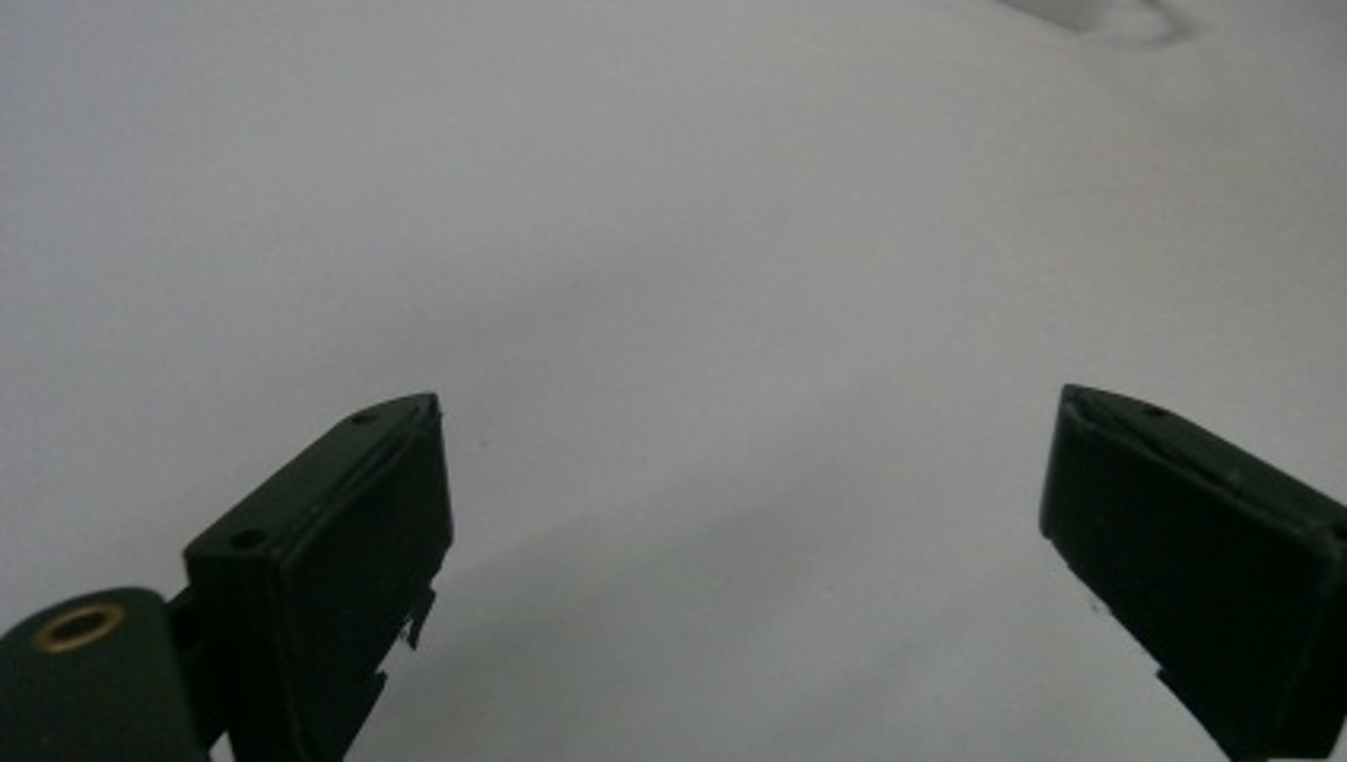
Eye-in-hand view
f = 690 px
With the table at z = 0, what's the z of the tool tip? Roughly 2.9 centimetres
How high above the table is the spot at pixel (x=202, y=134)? Roughly 0.0 centimetres
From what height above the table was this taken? Roughly 12.4 centimetres
